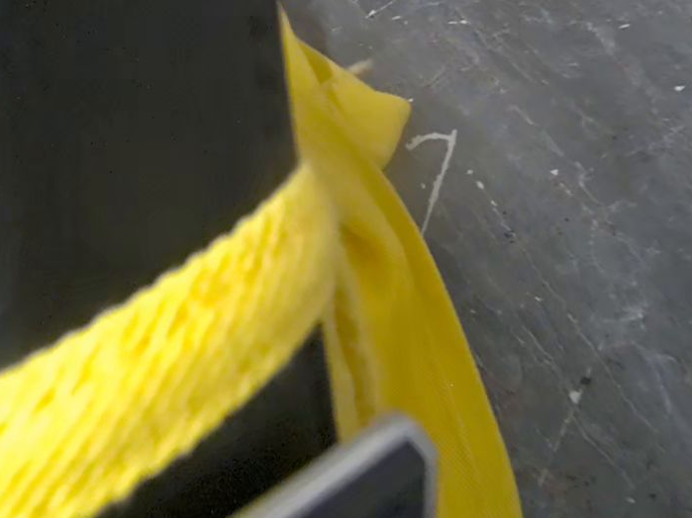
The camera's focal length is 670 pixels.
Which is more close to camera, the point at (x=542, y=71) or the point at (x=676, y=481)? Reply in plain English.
Looks like the point at (x=676, y=481).
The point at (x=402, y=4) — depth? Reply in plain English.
Looks like 0.347 m.
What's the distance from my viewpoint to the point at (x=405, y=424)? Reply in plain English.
Maybe 0.065 m.
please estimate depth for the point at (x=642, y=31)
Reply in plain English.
About 0.354 m.
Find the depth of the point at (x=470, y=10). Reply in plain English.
Estimated at 0.349 m.
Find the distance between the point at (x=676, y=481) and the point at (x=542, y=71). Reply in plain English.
Close to 0.174 m.
